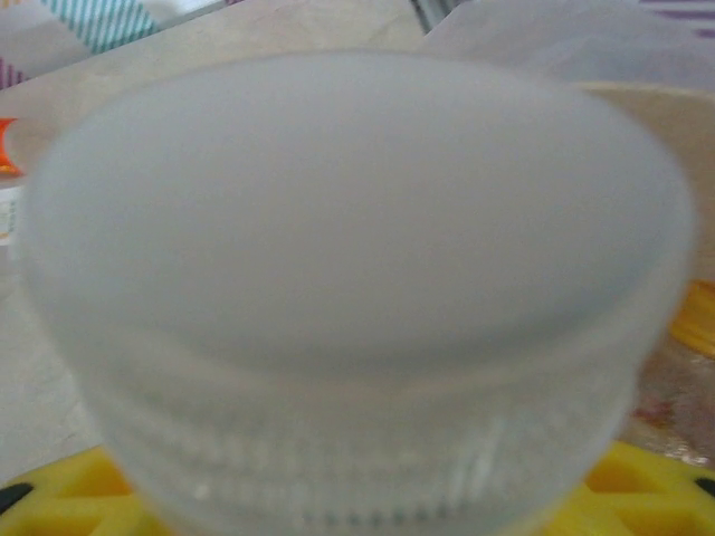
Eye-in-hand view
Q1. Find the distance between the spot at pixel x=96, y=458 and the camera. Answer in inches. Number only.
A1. 2.7

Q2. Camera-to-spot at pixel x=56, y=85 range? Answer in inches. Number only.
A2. 20.6

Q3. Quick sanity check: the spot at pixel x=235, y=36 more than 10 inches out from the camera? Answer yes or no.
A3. yes

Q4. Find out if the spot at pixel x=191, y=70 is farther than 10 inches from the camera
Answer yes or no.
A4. yes

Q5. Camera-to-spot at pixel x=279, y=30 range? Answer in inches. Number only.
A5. 19.8

